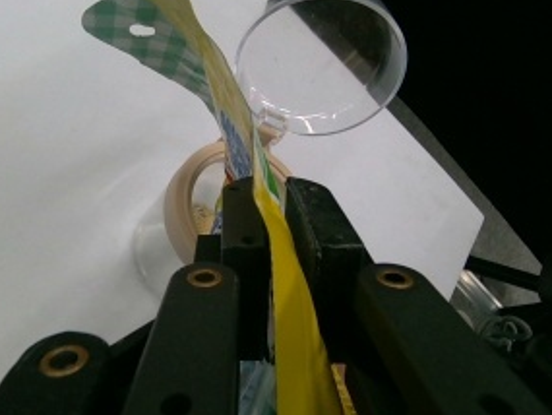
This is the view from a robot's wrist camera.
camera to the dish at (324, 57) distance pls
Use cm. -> 21 cm.
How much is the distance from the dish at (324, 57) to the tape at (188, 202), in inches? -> 4 in.
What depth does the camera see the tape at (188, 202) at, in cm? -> 20 cm.
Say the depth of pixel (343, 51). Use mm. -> 204 mm.
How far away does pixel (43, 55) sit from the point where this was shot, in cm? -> 28 cm.
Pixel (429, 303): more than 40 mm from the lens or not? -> Yes.
